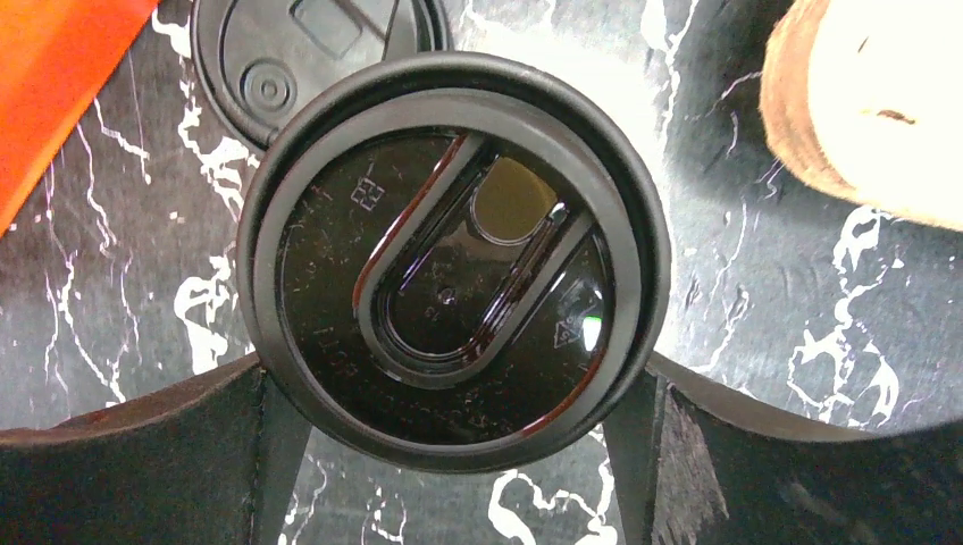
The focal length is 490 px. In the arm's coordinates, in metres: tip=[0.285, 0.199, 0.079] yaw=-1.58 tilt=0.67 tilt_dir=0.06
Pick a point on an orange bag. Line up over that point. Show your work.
Orange bag: pixel (65, 36)
Where the gripper would land: (456, 335)
Offset right in the picture ≈ -0.133 m
Offset up in the picture ≈ 0.094 m
Picture right, in the arm's axes = (cos(yaw), sin(yaw)) = (cos(-1.58), sin(-1.58)) = (-0.009, -1.000)
Picture up, in the arm's axes = (-sin(yaw), cos(yaw)) = (1.000, -0.009)
Move = offset right × picture right + offset up × picture up = -0.133 × (-0.009, -1.000) + 0.094 × (1.000, -0.009) = (0.095, 0.132) m
Target = tip + move = (0.285, 0.199) + (0.095, 0.132) = (0.380, 0.331) m
Length of the move = √(0.095² + 0.132²) = 0.163 m
Lined up before moving (within 0.02 m)? 0.163 ≥ 0.02, so no
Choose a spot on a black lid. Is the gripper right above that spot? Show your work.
Black lid: pixel (452, 244)
Where the gripper would land: (456, 335)
Offset right in the picture ≈ 0.004 m
Offset up in the picture ≈ 0.034 m
Picture right, in the arm's axes = (cos(yaw), sin(yaw)) = (cos(-1.58), sin(-1.58)) = (-0.009, -1.000)
Picture up, in the arm's axes = (-sin(yaw), cos(yaw)) = (1.000, -0.009)
Move = offset right × picture right + offset up × picture up = 0.004 × (-0.009, -1.000) + 0.034 × (1.000, -0.009) = (0.034, -0.004) m
Target = tip + move = (0.285, 0.199) + (0.034, -0.004) = (0.319, 0.195) m
Length of the move = √(0.034² + (-0.004)²) = 0.034 m
Lined up (within 0.02 m)? 0.034 ≥ 0.02, so no
